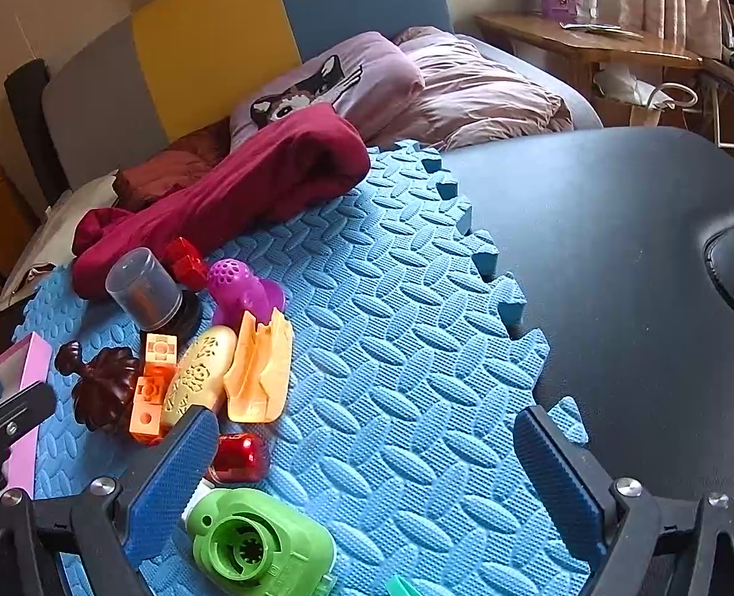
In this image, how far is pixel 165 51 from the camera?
64.1cm

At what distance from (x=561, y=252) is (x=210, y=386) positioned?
9.83 inches

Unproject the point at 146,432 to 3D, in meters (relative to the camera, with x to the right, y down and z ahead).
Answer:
(-0.127, 0.078, 0.178)

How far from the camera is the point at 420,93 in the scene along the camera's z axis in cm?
46.6

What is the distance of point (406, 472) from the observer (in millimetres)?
163

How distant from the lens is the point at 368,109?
467 mm

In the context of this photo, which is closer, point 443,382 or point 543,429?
point 543,429

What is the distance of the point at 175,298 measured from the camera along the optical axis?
237mm

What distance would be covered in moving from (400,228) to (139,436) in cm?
23.1

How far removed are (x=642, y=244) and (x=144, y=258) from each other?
373mm

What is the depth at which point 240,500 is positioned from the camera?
0.440 feet

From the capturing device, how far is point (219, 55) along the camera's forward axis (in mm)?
673

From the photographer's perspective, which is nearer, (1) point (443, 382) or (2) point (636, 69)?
(1) point (443, 382)

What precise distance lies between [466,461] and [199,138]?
2.709 feet

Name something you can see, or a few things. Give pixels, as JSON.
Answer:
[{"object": "green toy", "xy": [261, 549]}]

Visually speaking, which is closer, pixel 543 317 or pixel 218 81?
pixel 543 317

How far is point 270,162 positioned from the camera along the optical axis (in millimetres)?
265

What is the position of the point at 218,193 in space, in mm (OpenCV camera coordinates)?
(-121, -85, 277)
